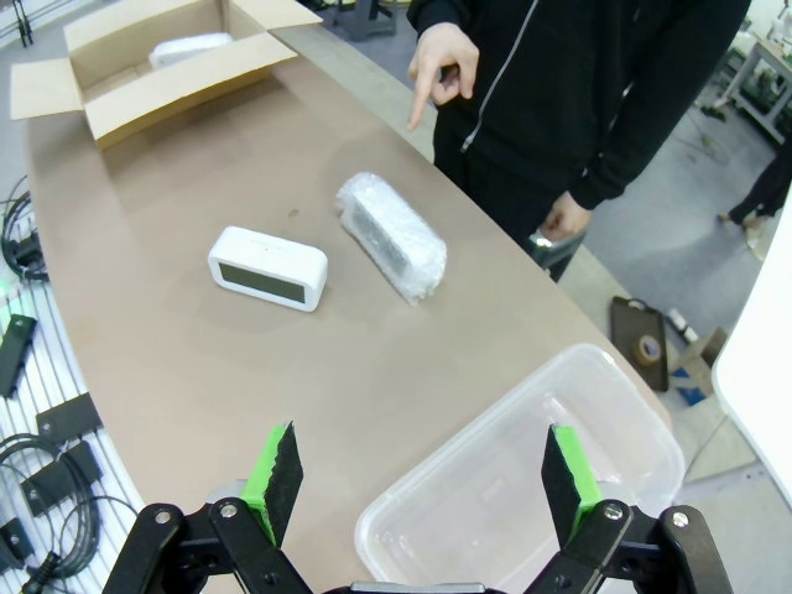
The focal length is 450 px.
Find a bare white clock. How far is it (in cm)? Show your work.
Position in the image: (269, 266)
Edge pixels: (210, 251), (325, 284)
Size in the image = √((325 − 210)² + (284 − 251)²) = 120 px
Real size ≈ 14.0 cm
Distance from the camera = focal length × real size ÷ size in the image = 450 × 14.0 ÷ 120 = 52.5 cm
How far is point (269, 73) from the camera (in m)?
0.765
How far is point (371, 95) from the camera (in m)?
2.142
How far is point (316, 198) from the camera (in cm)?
63.4
